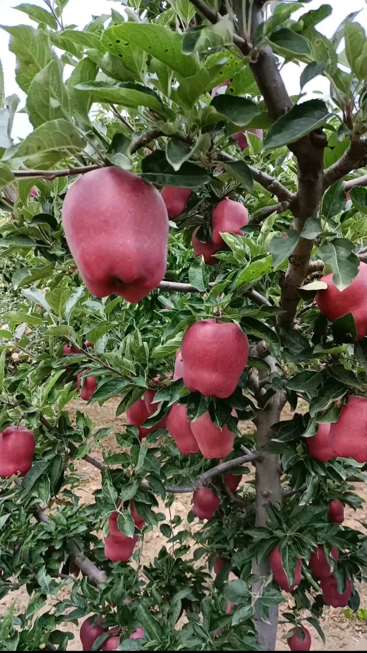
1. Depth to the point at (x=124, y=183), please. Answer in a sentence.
Relative to the camera, the point at (x=124, y=183) sits at a depth of 36.4 centimeters.
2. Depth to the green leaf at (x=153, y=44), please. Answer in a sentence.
Relative to the camera, the green leaf at (x=153, y=44) sits at a depth of 34.7 centimeters.
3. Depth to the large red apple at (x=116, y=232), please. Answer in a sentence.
Relative to the camera, the large red apple at (x=116, y=232) sits at a depth of 35.7 centimeters.
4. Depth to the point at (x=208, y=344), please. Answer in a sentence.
Relative to the camera, the point at (x=208, y=344) sits at a depth of 49.7 centimeters.
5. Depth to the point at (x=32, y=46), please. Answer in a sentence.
Relative to the camera, the point at (x=32, y=46) sits at a depth of 36.3 centimeters.
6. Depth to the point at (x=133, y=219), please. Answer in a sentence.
Relative to the camera, the point at (x=133, y=219) sits at a depth of 36.1 centimeters.
